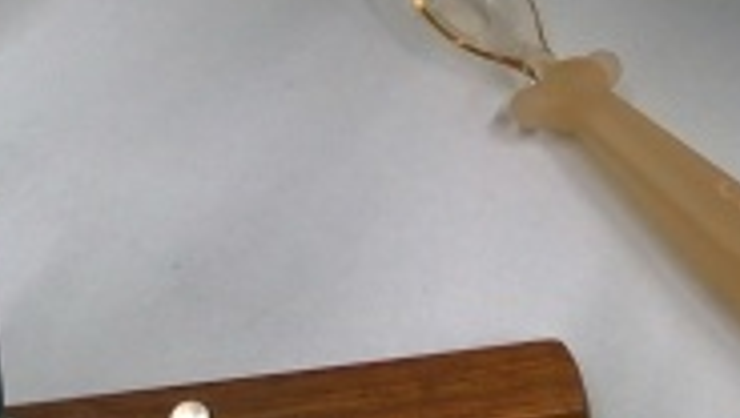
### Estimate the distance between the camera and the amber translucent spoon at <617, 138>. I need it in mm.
Relative to the camera, the amber translucent spoon at <617, 138> sits at a depth of 174 millimeters.

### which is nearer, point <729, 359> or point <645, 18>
Between point <729, 359> and point <645, 18>, the one closer to the camera is point <729, 359>.

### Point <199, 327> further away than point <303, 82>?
No

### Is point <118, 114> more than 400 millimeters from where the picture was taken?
No

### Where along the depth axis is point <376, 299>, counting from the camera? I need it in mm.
The image puts point <376, 299> at a depth of 158 millimeters.

